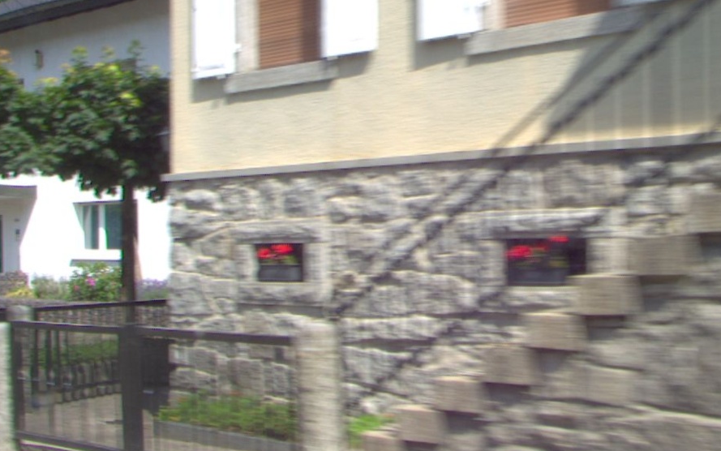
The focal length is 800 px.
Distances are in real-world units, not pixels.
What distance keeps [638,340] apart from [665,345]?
0.13m

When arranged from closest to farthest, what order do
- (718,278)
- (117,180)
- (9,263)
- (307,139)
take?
(718,278), (307,139), (117,180), (9,263)

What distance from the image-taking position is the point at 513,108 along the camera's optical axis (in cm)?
537

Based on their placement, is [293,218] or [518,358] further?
[293,218]

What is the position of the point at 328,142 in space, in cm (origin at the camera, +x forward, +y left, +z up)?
(641, 24, 62)

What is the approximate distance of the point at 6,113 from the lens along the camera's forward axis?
875cm

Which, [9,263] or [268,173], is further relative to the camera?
[9,263]

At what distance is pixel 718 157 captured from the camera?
449 cm

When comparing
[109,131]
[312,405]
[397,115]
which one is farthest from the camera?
[109,131]

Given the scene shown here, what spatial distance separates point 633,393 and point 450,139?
8.43 ft

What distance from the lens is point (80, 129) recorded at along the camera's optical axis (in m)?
9.48

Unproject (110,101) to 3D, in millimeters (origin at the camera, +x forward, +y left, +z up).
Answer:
(9577, 2818, 1343)

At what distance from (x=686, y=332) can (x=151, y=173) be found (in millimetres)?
8118

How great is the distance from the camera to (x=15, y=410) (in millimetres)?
6582

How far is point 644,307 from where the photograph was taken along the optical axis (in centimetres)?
361

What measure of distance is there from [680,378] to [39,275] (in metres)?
16.7

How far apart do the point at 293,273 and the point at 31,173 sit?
3.56m

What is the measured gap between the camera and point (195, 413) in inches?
269

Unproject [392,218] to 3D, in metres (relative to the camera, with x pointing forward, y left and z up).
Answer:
(5.94, -0.25, 0.05)

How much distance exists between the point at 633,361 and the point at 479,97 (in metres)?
2.51

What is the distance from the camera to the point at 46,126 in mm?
10451

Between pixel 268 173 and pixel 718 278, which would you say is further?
pixel 268 173

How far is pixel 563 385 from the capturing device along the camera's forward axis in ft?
12.5
